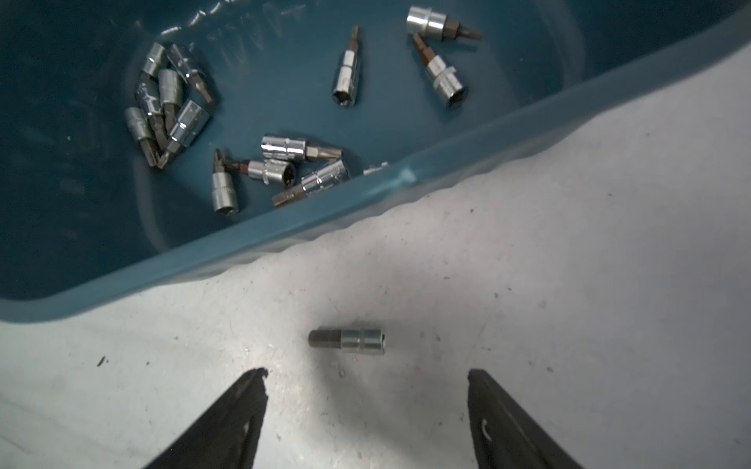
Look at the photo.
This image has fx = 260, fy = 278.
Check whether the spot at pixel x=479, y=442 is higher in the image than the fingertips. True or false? false
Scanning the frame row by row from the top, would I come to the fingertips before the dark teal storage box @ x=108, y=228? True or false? false
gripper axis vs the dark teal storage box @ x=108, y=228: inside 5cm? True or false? false
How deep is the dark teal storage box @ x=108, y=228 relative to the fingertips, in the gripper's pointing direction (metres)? 0.05
